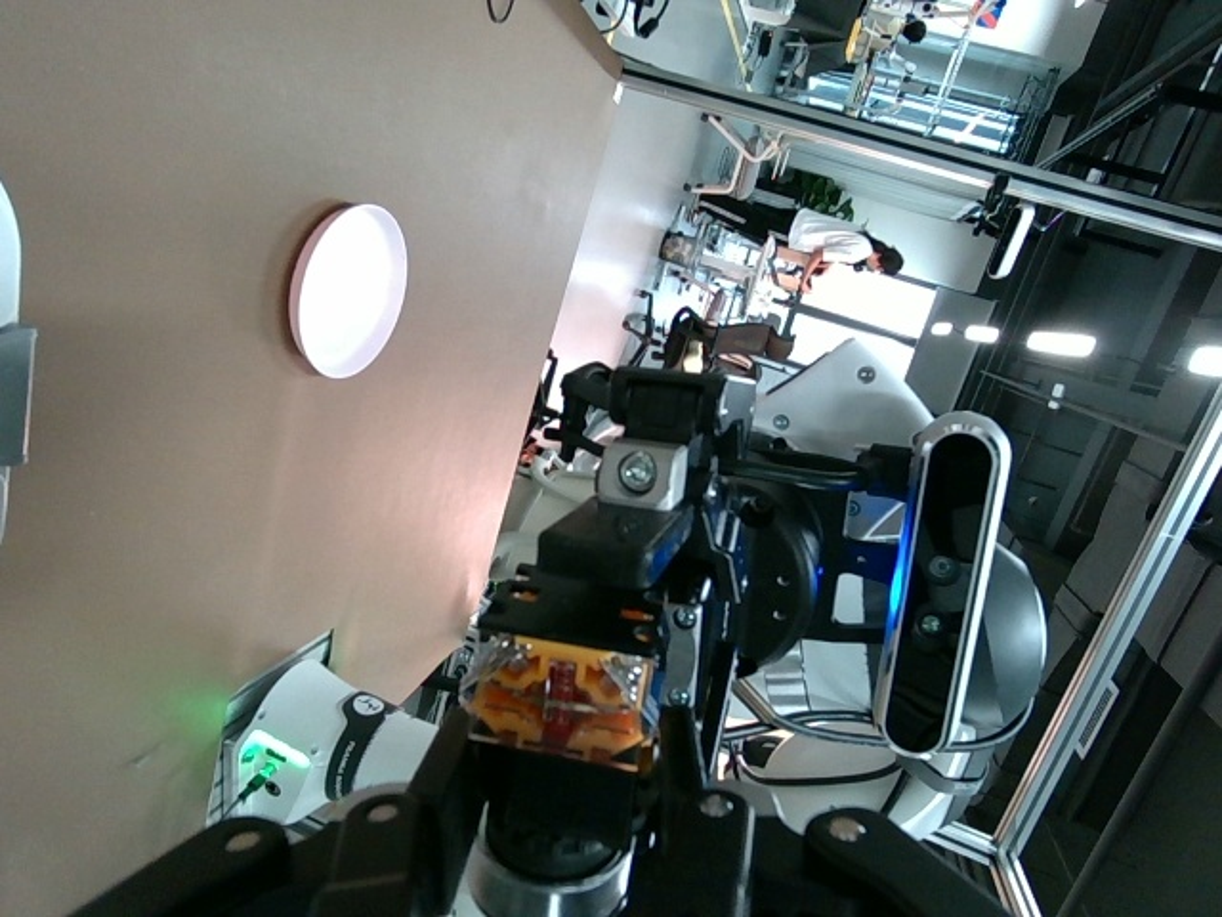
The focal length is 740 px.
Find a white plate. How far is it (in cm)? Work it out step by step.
Location: (350, 276)
Endpoints: (326, 376), (368, 205)
Size in the image = √((368 − 326)² + (376 − 205)²) = 176 px
True size ≈ 18.5 cm
Depth = focal length × true size ÷ size in the image = 740 × 18.5 ÷ 176 = 77.8 cm
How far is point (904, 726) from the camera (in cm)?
21.3
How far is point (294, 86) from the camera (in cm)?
62.8
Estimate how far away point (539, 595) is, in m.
0.147
